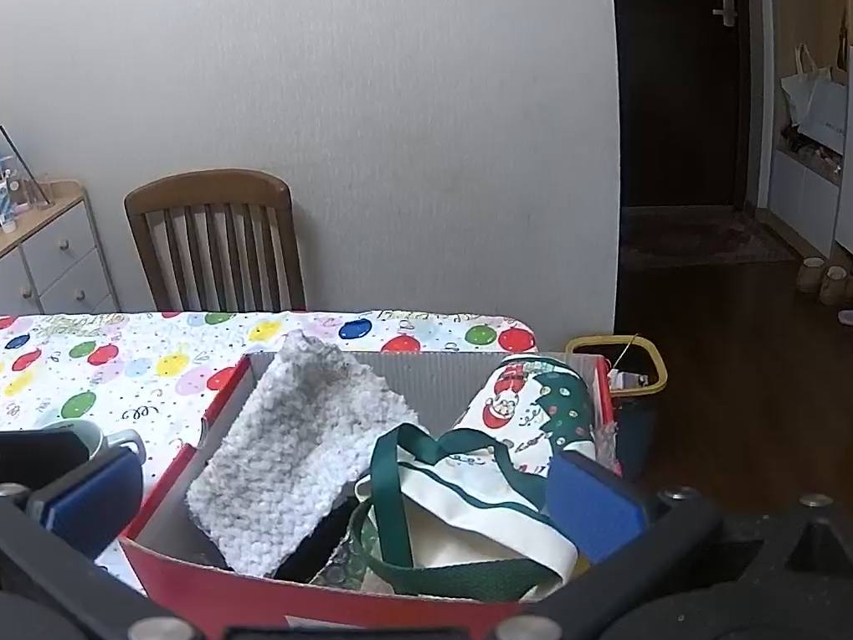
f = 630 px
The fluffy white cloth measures 3.1 inches across.
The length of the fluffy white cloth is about 5.9 inches.
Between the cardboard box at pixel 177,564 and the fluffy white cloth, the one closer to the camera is the cardboard box.
